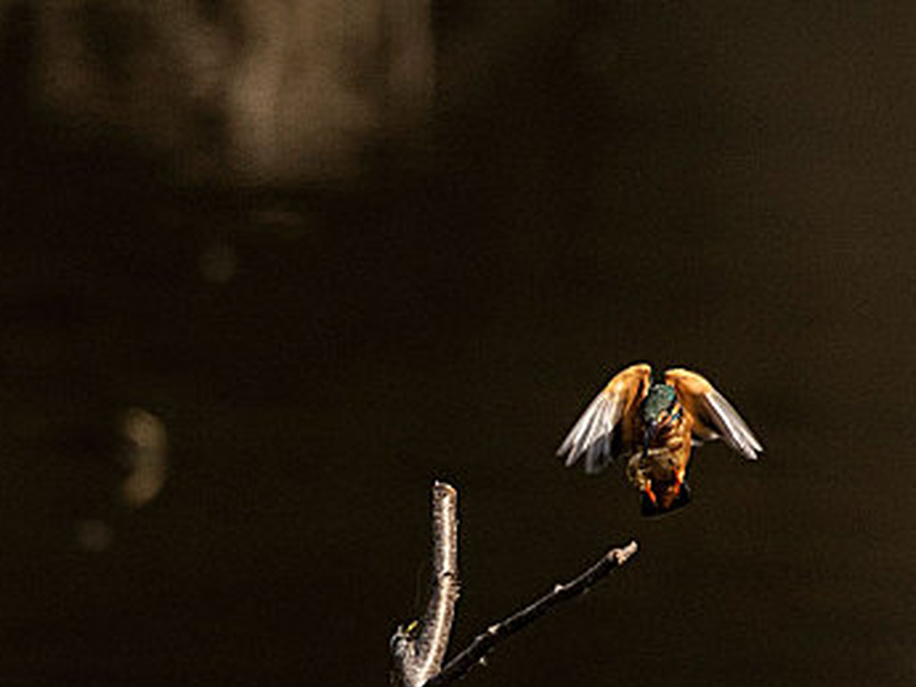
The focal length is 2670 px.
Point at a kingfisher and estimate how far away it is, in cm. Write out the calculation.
Position in the image: (657, 431)
Opposite edges: (564, 441), (747, 425)
Span in the image = √((747 − 564)² + (441 − 425)²) = 184 px
Physical span ≈ 11.4 cm
Depth = focal length × physical span / span in the image = 2670 × 11.4 / 184 = 165.4 cm
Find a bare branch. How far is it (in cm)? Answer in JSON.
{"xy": [489, 645], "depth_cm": 169.2}
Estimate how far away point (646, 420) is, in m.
1.62
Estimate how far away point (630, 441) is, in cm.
164.8
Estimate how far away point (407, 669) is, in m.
1.93
